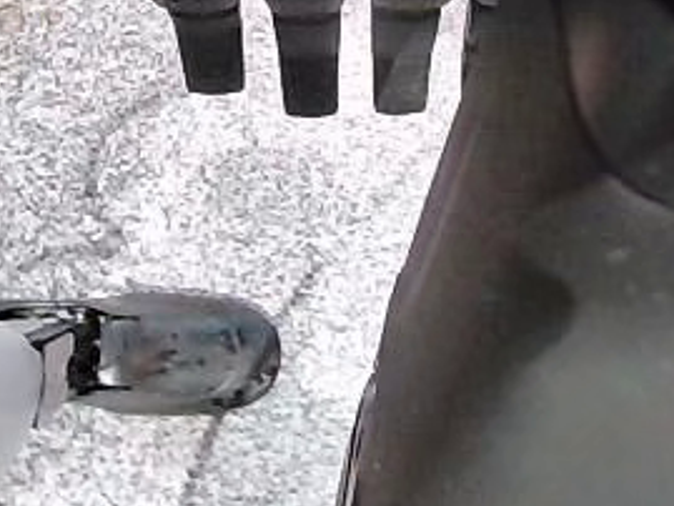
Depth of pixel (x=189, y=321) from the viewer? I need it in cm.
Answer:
45.8
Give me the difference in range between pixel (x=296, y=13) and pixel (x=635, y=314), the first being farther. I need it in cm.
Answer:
10.3
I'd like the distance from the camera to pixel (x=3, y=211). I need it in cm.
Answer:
46.5
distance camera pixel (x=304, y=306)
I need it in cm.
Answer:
48.9
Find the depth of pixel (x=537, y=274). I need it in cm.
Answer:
5.3
